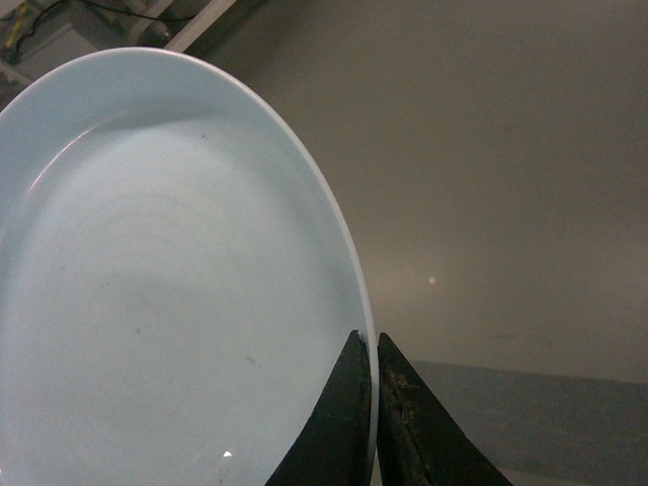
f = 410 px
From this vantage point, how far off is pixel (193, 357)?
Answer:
12.5 cm
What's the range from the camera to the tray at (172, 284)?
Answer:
13.1 cm
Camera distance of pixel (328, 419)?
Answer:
7.1 cm
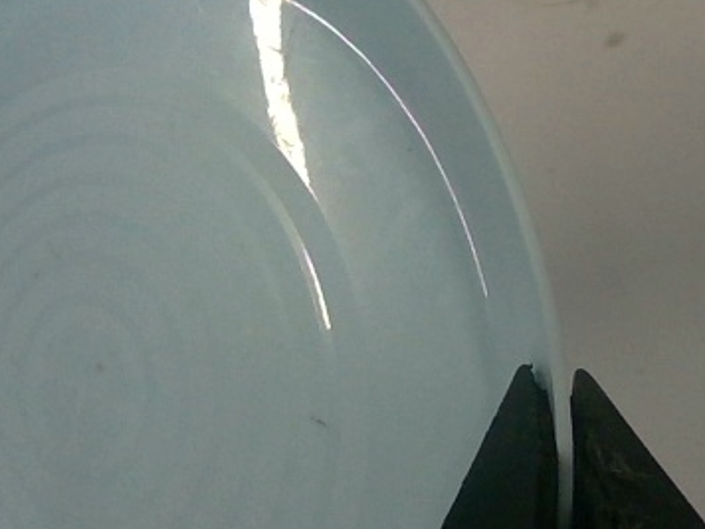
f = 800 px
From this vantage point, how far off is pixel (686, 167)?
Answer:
22.1 cm
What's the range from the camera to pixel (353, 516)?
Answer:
11.3 cm
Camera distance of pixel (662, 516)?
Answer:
7.1 cm
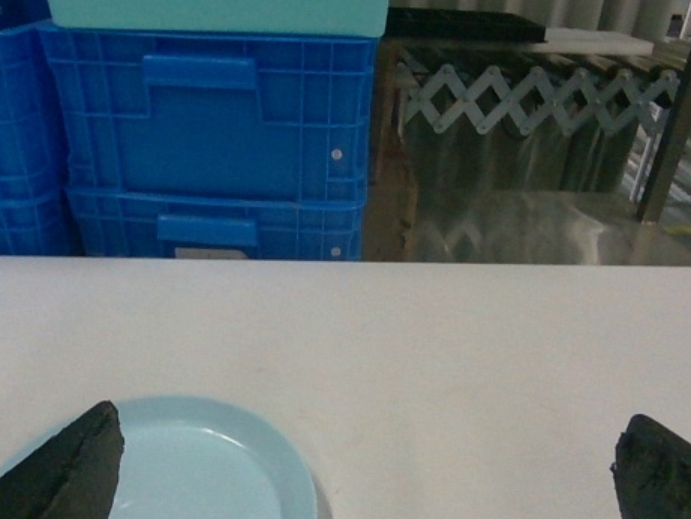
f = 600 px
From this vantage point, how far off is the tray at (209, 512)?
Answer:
32.5 cm
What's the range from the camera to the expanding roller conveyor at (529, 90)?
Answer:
149.9 cm
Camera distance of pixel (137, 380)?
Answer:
42.8 cm
